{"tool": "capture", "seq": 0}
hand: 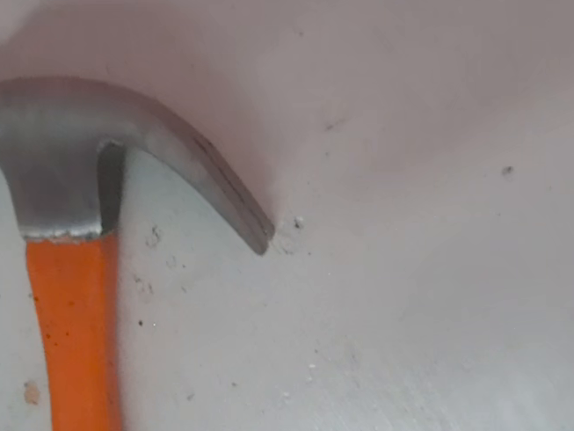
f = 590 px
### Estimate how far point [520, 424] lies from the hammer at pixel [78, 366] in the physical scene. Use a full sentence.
The direct distance between the hammer at pixel [78, 366] and point [520, 424] works out to 12.7 centimeters.

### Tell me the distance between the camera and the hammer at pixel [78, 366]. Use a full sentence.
The range from the camera to the hammer at pixel [78, 366] is 16.3 centimeters.

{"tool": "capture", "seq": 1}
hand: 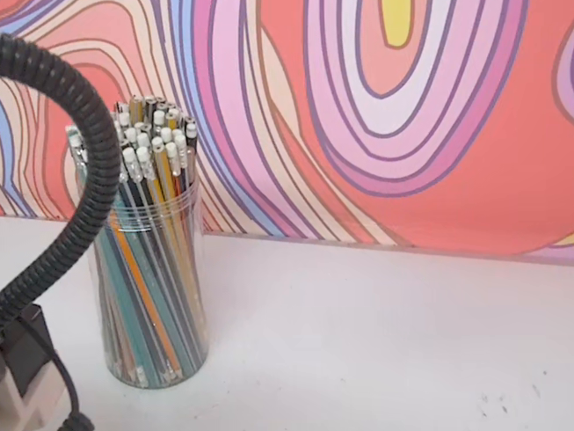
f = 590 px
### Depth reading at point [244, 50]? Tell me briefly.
The camera depth at point [244, 50] is 57.3 centimeters.

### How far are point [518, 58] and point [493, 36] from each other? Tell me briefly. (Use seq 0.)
The distance of point [518, 58] from point [493, 36] is about 0.8 centimeters.

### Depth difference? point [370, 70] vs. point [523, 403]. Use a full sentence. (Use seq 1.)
Along the depth axis, point [370, 70] lies beyond point [523, 403] by 13.1 centimeters.

